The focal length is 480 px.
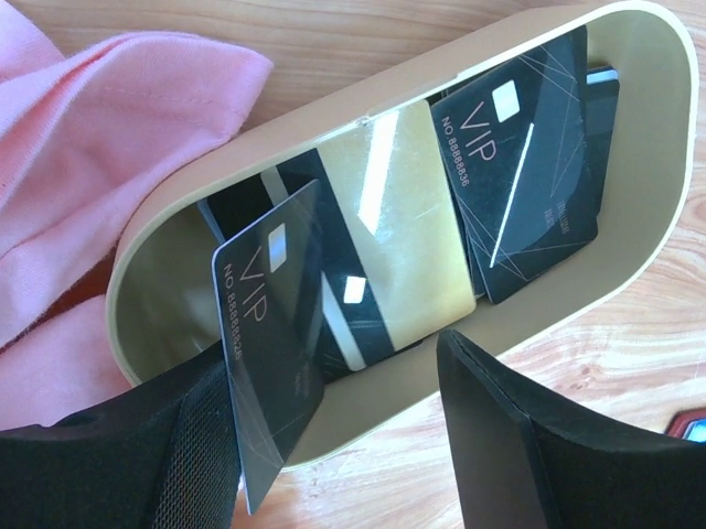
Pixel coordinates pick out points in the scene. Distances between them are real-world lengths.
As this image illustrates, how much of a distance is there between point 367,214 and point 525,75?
0.217ft

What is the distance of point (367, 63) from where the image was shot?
152 millimetres

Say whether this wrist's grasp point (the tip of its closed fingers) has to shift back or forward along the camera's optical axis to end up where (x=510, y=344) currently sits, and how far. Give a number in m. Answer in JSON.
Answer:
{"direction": "forward", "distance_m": 0.022}

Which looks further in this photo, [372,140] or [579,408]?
[372,140]

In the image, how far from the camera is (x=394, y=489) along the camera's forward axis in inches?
9.92

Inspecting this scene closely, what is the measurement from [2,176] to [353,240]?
0.091m

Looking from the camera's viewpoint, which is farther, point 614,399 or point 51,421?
point 614,399

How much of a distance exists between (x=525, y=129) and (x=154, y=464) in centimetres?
14.5

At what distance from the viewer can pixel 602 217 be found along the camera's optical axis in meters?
0.189

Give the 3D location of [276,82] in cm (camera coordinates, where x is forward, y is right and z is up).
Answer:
(14.5, -2.3, 5.6)

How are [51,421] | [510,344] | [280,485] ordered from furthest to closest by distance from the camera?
1. [280,485]
2. [510,344]
3. [51,421]

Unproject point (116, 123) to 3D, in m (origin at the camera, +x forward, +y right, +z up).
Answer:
(0.128, -0.064, 0.038)

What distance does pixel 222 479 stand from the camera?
0.101 meters

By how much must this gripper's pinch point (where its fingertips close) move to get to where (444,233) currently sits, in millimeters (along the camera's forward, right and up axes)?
(15, 32, 31)

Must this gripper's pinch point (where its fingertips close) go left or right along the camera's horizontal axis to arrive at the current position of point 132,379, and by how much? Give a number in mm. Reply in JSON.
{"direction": "left", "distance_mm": 55}

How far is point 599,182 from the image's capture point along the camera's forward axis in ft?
0.603

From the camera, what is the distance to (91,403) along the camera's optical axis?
0.123 metres

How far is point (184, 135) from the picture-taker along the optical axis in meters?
0.134

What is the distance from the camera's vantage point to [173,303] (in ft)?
0.488

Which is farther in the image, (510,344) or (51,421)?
(510,344)

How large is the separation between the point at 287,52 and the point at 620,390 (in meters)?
0.277

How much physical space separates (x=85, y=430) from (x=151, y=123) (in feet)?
0.305

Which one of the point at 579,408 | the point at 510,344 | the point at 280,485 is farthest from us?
the point at 280,485

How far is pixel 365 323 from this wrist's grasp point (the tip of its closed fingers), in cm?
2.0

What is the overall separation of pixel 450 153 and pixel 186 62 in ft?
0.267

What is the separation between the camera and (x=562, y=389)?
26.8 cm

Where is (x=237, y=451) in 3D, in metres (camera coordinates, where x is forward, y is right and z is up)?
(0.113, -0.028, -0.045)
